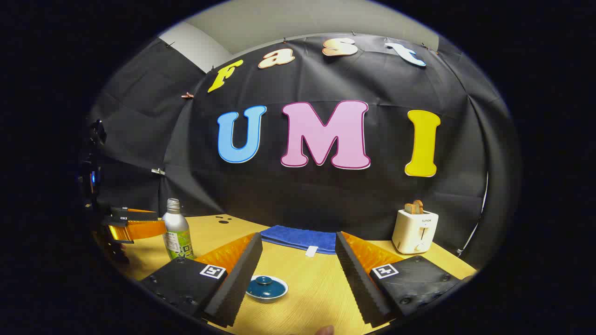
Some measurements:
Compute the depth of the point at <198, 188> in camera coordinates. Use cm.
approx. 97.3cm
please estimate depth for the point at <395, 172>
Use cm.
approx. 52.9cm
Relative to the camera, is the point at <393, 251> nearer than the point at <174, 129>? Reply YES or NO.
YES
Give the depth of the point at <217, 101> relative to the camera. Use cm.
approx. 99.8cm
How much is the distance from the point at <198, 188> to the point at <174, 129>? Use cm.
approx. 70.7cm
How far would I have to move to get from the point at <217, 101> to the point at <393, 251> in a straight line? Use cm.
approx. 157.8cm
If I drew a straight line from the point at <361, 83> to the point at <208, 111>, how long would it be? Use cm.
approx. 118.4cm
